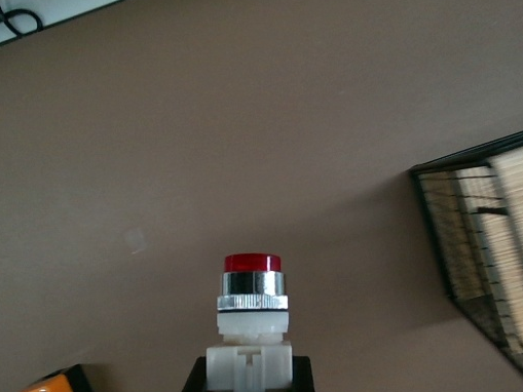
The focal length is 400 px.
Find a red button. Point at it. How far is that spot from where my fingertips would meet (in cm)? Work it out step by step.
Where the fingertips would meet: pixel (253, 379), depth ≈ 16.4 cm
Red button: pixel (237, 263), depth ≈ 15.7 cm
Ahead = object depth - fingertip depth = 15.7 - 16.4 = -0.7 cm
Right of the fingertips ≈ -0.6 cm
Down from the fingertips ≈ -4.9 cm
Straight-line distance = √(ahead² + right² + down²) = √((-0.7)² + (-0.6)² + (-4.9)²) = 5.0 cm
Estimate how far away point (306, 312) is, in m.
0.48
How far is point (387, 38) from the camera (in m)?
0.43
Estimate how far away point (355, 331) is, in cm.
47.6
